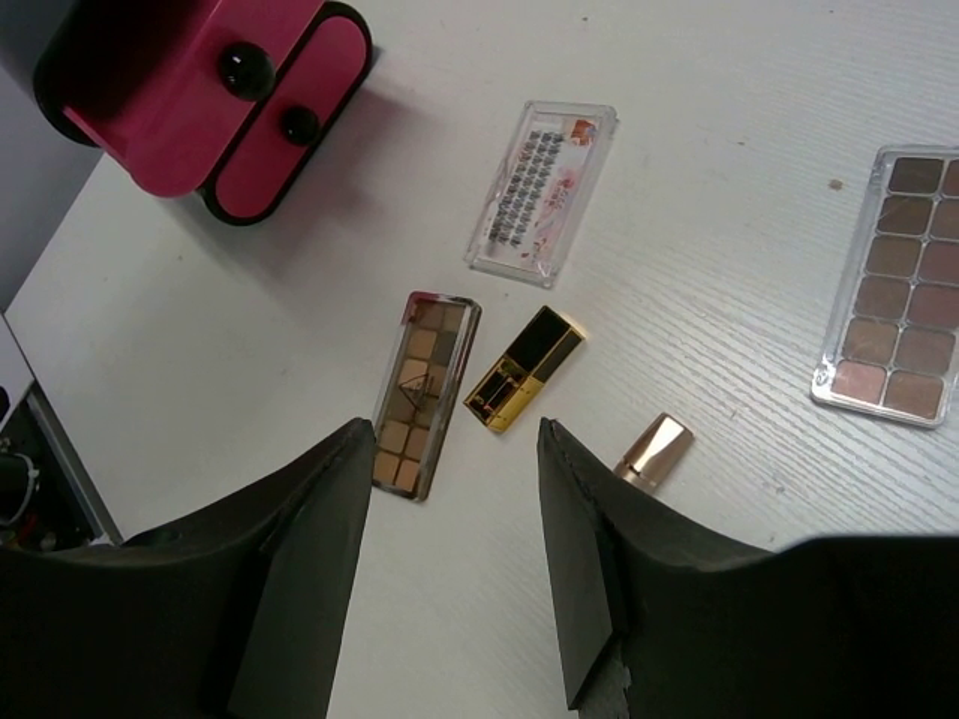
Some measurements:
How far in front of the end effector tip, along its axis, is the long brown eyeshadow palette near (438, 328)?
181 millimetres
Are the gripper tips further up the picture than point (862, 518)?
yes
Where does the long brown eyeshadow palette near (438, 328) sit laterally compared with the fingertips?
left: 22 millimetres
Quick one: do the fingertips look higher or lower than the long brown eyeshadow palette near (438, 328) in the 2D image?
lower
